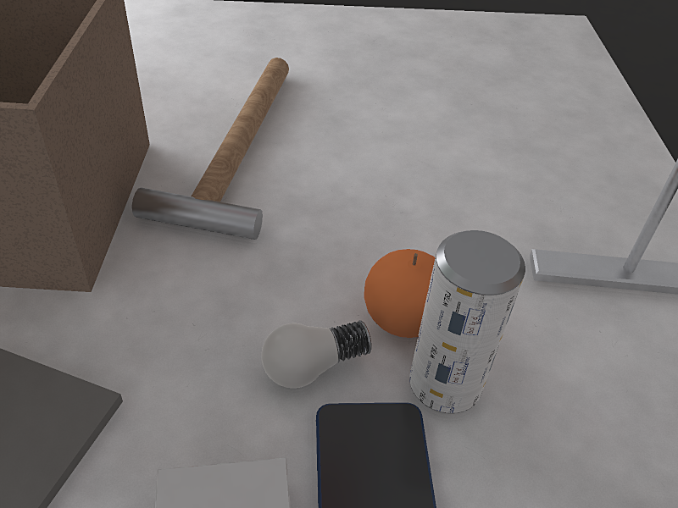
What is the distance between the camera and the hammer at column 219, row 173? [mm]
~613 mm

which is deeper the spot at column 267, row 220 or the can at column 464, row 318
the spot at column 267, row 220

does the spot at column 360, row 436 exceed 1000 mm in distance from the camera
nope

What is the direct line distance between the can at column 464, row 318 and the hammer at column 219, row 173? [mm]
~304 mm

Who is nearer to the camera, the spot at column 135, row 268 or the bulb at column 311, row 350?
the bulb at column 311, row 350

